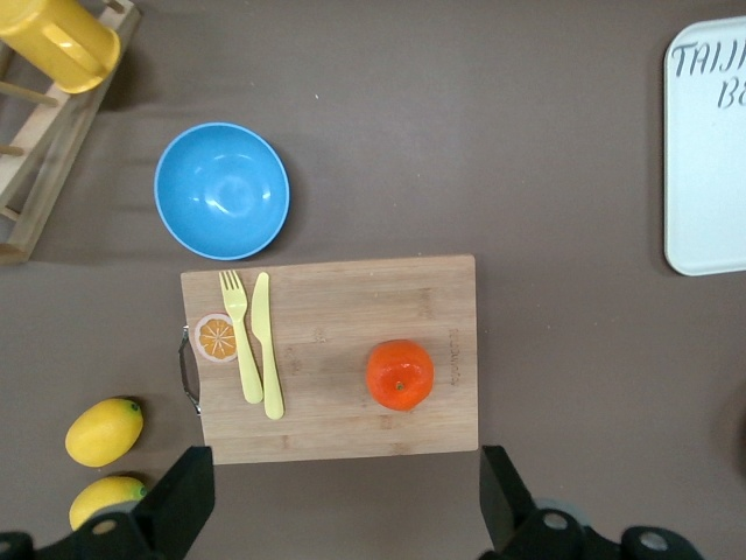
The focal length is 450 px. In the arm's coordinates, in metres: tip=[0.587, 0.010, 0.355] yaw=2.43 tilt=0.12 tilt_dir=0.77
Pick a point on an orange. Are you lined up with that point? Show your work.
Orange: at (400, 373)
Spot straight below the gripper: (370, 275)
Offset right in the image ≈ 0.029 m
Offset up in the image ≈ -0.092 m
Image right, in the arm's axes = (cos(yaw), sin(yaw)) = (cos(2.43), sin(2.43)) = (-0.757, 0.653)
Image up, in the arm's axes = (-sin(yaw), cos(yaw)) = (-0.653, -0.757)
Move = offset right · image right + offset up · image up = 0.029 · (-0.757, 0.653) + (-0.092) · (-0.653, -0.757) = (0.038, 0.089) m
Goal = tip + move = (0.587, 0.010) + (0.038, 0.089) = (0.625, 0.099) m
Distance to move = √(0.038² + 0.089²) = 0.097 m
Lined up (within 0.02 m)? 0.097 ≥ 0.02, so no
